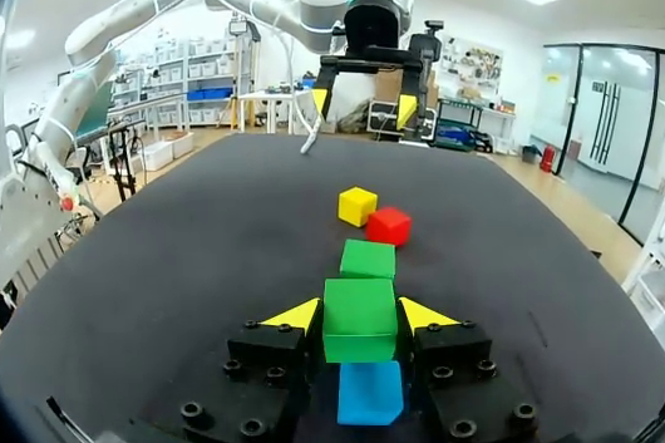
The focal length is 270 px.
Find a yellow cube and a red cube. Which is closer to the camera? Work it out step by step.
Yellow cube: at (356, 202), depth ~ 27.9 cm
Red cube: at (388, 224), depth ~ 24.5 cm
Comparison: 24.5 < 27.9
Answer: red cube
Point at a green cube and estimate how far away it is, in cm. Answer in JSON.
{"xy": [359, 326], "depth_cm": 9.8}
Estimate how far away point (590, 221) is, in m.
2.22
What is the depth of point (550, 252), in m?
0.27
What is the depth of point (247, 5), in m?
0.44
